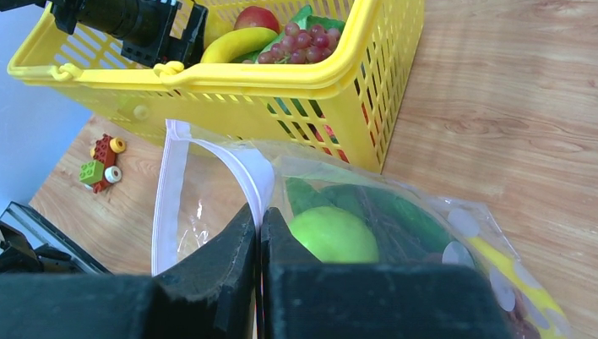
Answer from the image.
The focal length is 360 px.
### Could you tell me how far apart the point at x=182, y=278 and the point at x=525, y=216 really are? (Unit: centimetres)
38.1 cm

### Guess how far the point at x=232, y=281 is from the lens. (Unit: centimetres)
7.6 cm

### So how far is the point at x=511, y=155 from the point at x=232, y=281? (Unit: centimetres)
40.1 cm

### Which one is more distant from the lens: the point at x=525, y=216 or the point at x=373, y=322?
the point at x=525, y=216

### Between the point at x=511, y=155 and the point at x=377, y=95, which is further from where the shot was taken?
the point at x=511, y=155

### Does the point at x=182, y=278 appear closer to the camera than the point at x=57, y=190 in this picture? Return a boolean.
true

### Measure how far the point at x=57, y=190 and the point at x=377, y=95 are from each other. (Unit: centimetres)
64.1 cm

